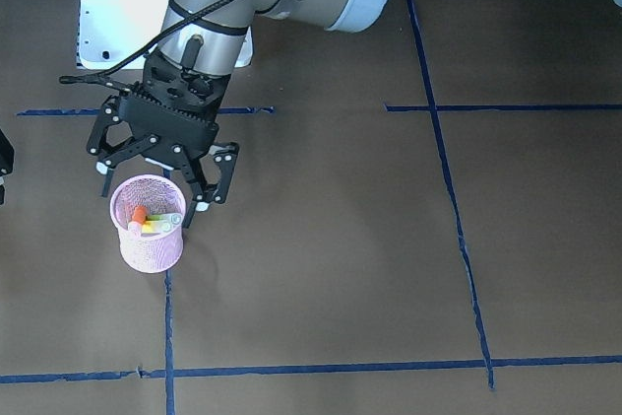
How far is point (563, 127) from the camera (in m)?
1.018
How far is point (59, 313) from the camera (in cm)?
85.7
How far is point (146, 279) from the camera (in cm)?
88.5
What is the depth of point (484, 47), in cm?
107.3
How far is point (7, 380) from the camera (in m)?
0.822
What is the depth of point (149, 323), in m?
0.860
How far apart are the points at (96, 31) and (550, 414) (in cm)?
83.1
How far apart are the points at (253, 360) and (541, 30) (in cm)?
74.2
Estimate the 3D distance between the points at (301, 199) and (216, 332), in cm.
23.4
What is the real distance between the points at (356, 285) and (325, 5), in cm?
39.0
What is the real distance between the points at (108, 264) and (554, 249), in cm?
60.5
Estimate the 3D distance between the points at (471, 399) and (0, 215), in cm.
65.7
